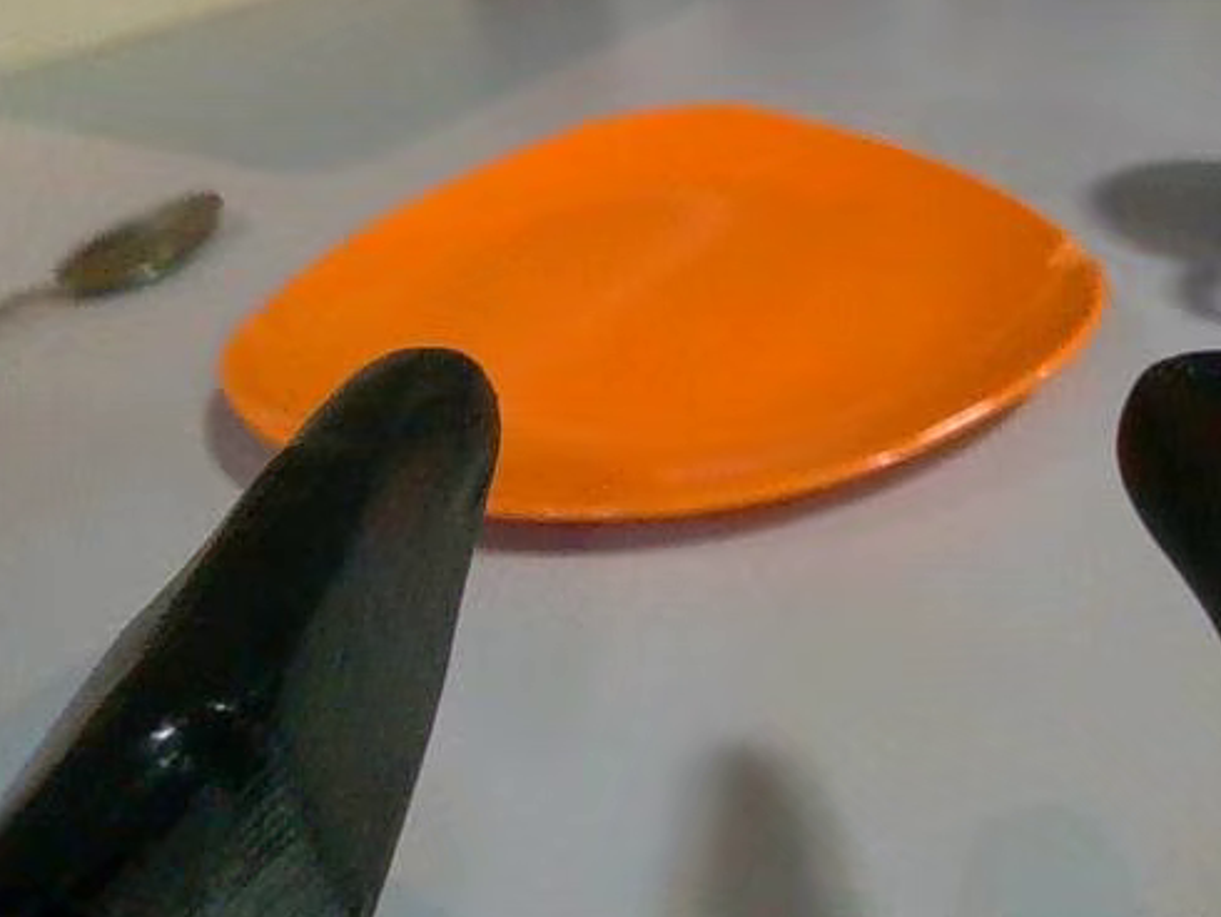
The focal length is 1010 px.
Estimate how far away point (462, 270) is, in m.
0.31
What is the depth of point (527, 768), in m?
0.16
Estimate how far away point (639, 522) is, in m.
0.21
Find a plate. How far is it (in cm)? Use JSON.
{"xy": [671, 300], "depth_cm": 28.6}
